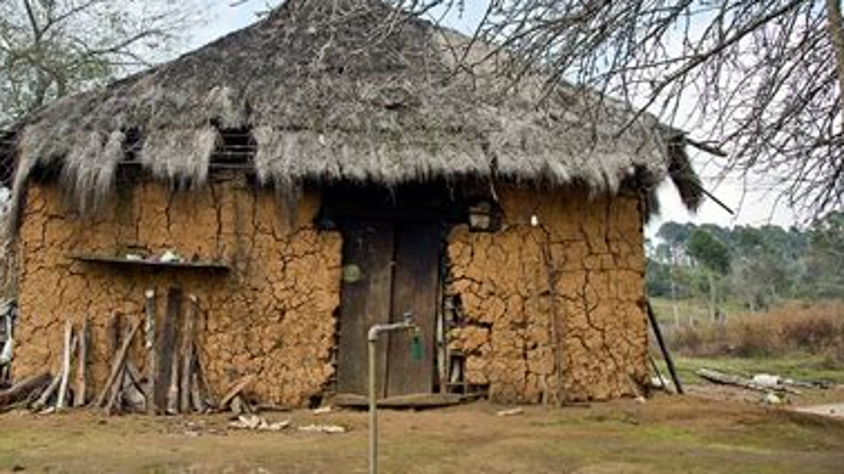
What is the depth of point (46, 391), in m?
7.898
